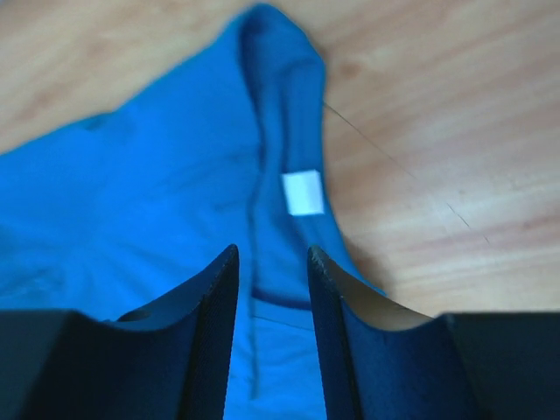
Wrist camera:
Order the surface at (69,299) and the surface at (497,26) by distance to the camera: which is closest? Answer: surface at (497,26)
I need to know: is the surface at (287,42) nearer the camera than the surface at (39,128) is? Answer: Yes.
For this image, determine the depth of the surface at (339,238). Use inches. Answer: 8
